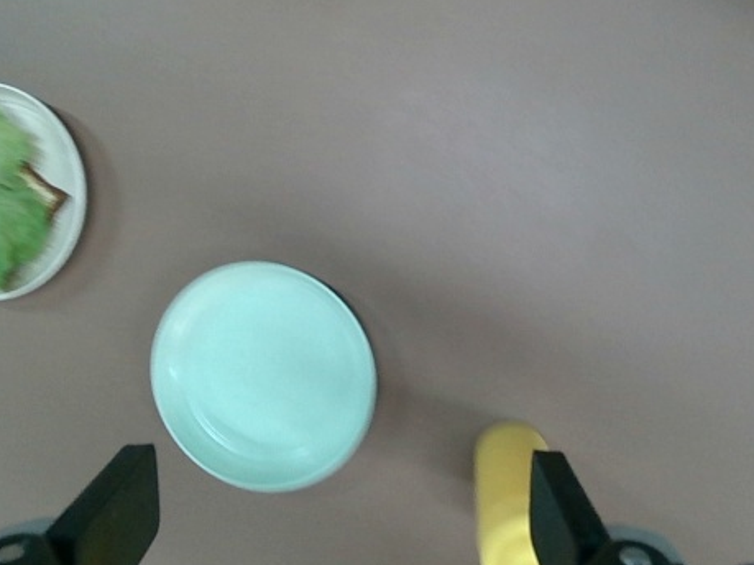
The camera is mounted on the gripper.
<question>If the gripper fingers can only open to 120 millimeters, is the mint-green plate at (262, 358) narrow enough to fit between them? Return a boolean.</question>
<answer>false</answer>
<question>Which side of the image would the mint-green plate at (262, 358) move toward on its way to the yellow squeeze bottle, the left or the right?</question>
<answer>right</answer>
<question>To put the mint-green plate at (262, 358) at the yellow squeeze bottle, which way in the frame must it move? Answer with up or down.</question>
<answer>down</answer>
